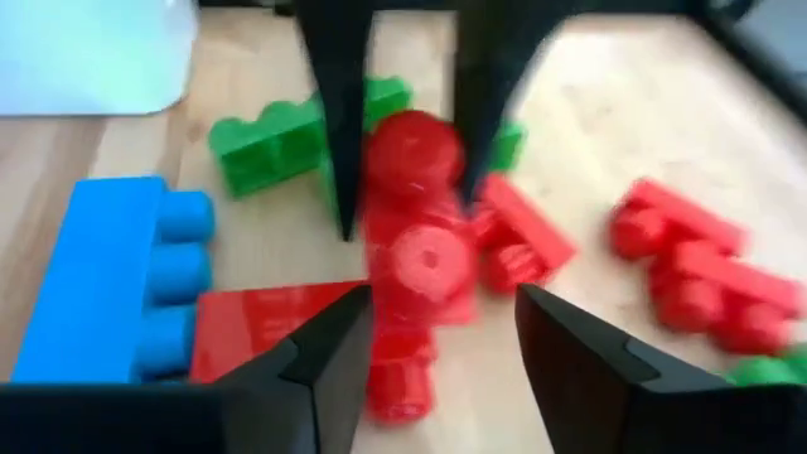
Is the small green brick at (x=270, y=149) inside a full-height crop that spans from the image's left edge to the gripper? Answer: Yes.
Suppose the wrist-camera picture is spun 180 degrees. Of the small green brick at (x=270, y=149) or the red block at (x=531, y=250), which ends up closer to the image's top? Answer: The red block.
Splitting the image with a vertical line between the red block at (x=531, y=250) and the small green brick at (x=270, y=149), is the red block at (x=531, y=250) in the right or left part? Answer: Right.
